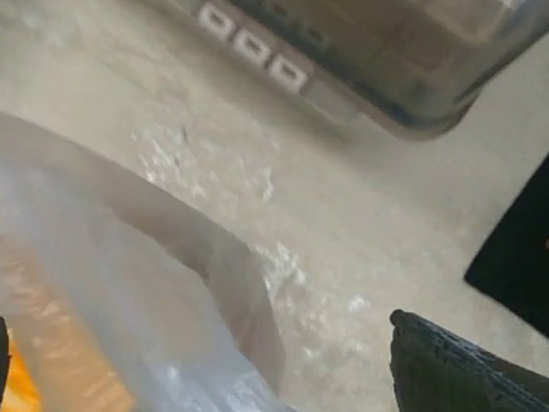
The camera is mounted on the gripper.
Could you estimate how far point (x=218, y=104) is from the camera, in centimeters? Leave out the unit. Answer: 39.6
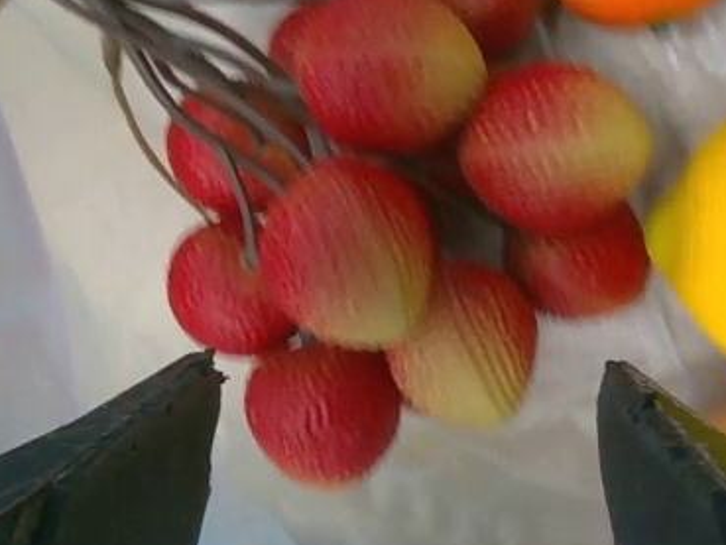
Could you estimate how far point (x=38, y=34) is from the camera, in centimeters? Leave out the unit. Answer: 29.8
